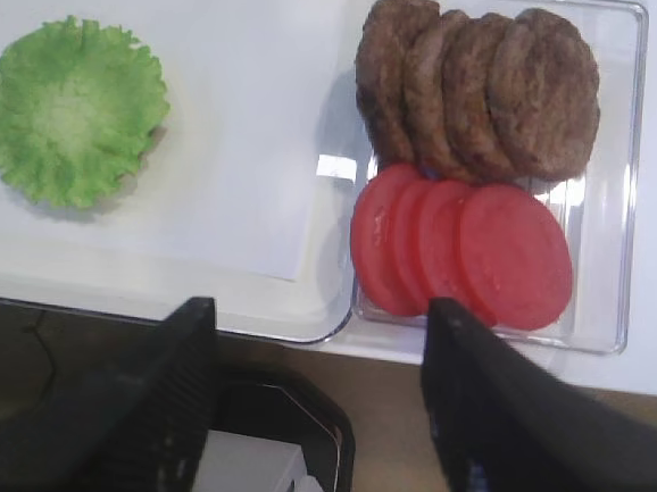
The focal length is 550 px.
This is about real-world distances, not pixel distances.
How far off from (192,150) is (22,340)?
39.56 inches

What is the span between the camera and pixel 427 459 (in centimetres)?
110.4

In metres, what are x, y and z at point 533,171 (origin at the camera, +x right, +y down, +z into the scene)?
(0.107, -0.039, 0.290)

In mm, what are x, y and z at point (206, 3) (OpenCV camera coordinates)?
(-78, -155, 352)

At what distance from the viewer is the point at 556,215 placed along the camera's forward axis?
32.6 cm

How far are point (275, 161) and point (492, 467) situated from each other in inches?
10.88

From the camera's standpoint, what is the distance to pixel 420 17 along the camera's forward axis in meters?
0.28

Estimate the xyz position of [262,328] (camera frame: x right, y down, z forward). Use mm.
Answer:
(-37, 46, 311)

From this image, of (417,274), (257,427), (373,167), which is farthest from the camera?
(257,427)

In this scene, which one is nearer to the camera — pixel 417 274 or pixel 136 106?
pixel 417 274

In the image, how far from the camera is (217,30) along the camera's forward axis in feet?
1.15

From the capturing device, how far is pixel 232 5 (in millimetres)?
351

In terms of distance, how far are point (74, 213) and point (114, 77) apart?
8.6 cm

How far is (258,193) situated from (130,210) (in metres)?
0.08

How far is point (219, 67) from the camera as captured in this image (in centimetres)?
34.7

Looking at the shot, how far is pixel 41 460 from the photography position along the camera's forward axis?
0.189 ft

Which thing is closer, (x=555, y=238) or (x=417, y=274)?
(x=417, y=274)

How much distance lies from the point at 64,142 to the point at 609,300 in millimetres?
327

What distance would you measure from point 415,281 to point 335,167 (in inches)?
3.95

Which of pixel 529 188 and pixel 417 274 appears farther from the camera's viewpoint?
pixel 529 188

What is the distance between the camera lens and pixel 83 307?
12.28 inches

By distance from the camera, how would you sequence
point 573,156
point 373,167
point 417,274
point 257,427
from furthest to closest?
point 257,427
point 373,167
point 573,156
point 417,274

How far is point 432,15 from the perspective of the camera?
0.28 meters
